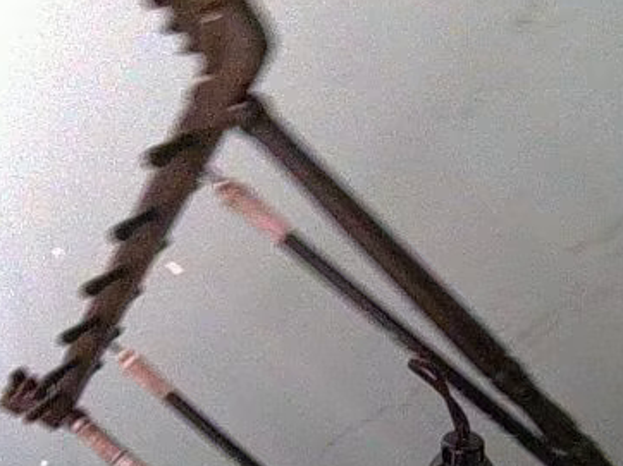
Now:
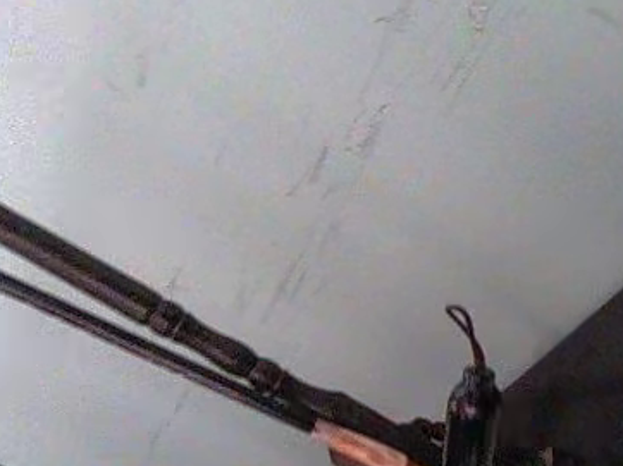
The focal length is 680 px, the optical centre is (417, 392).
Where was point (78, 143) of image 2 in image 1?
[378, 158]
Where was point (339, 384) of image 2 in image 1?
hidden
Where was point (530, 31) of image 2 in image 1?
out of view
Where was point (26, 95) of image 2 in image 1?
[347, 105]
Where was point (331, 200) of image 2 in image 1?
[612, 265]
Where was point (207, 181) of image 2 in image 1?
[491, 219]
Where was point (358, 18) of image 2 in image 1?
out of view
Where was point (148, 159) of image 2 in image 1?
[441, 186]
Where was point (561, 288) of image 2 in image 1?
out of view
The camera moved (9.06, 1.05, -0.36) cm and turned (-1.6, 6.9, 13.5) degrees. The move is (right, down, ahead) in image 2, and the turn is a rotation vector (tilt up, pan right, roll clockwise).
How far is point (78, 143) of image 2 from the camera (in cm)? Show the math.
Match in image 1: (378, 158)
Lens distortion: small
Without the rotation = (378, 158) rotated by (1.6, -6.9, -13.5) degrees = (237, 158)
Parallax in x = 237 - 78 = 159 px
Pixels from centre = 237 - 417 = -180 px
Depth = (focal length * move right - pixels from centre * move ahead) / parallax = (680 * 9.06 - (-180) * (-0.36)) / 159 = (6160.8 - 64.8) / 159 = 6096 / 159 = 38.3 cm
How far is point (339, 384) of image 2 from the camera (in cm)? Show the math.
Match in image 1: hidden, so can't triangulate
Depth by eye ~ 48.7 cm
